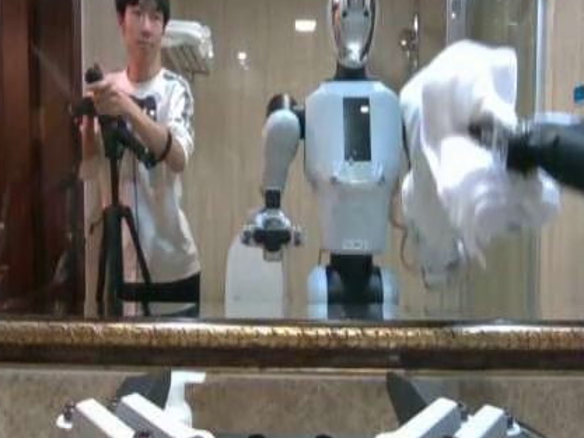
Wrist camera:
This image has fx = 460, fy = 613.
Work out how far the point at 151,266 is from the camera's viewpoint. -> 1.51 metres
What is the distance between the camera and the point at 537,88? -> 2.28 metres
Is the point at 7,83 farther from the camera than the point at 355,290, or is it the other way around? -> the point at 7,83
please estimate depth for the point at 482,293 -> 2.47 metres
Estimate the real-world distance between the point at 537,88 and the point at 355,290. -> 1.60 metres
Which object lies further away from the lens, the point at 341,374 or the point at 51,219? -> the point at 51,219
